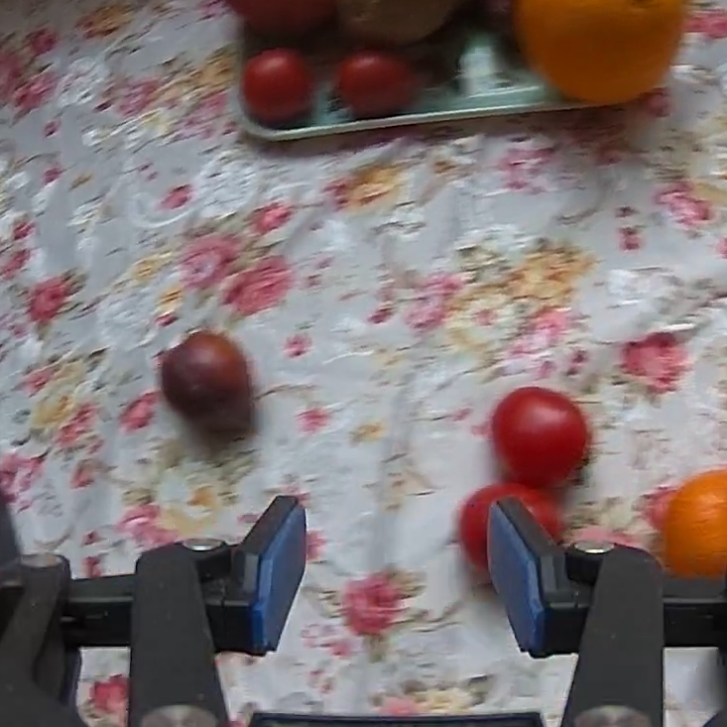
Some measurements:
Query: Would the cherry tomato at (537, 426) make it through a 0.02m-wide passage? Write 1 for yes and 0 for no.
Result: 0
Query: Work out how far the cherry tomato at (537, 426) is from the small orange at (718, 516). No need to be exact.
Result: 0.07m
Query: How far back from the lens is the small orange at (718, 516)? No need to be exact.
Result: 0.21m
